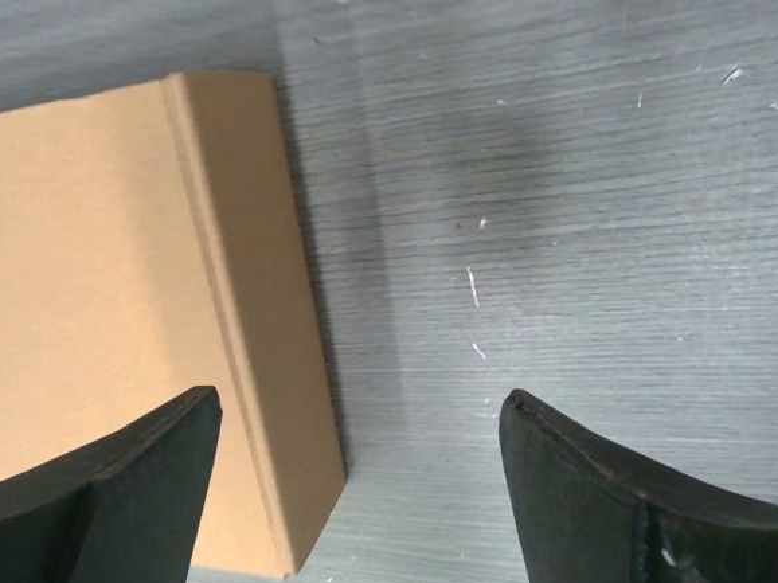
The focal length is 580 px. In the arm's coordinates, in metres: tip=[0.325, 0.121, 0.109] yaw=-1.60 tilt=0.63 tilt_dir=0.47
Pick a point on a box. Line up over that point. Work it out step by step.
Box: at (54, 261)
Where the gripper would land: (432, 305)
Gap right in the image ≈ -0.119 m
Gap up in the image ≈ 0.023 m
Image right, in the arm's axes = (cos(yaw), sin(yaw)) = (cos(-1.60), sin(-1.60)) = (-0.029, -1.000)
Image up, in the arm's axes = (-sin(yaw), cos(yaw)) = (1.000, -0.029)
Move = gap right * image right + gap up * image up = -0.119 * (-0.029, -1.000) + 0.023 * (1.000, -0.029) = (0.026, 0.118) m
New position = tip + move = (0.325, 0.121) + (0.026, 0.118) = (0.351, 0.239) m
Distance to move = sqrt(0.026^2 + 0.118^2) = 0.121 m
Lined up to begin with (within 0.02 m)? 0.121 >= 0.02, so no
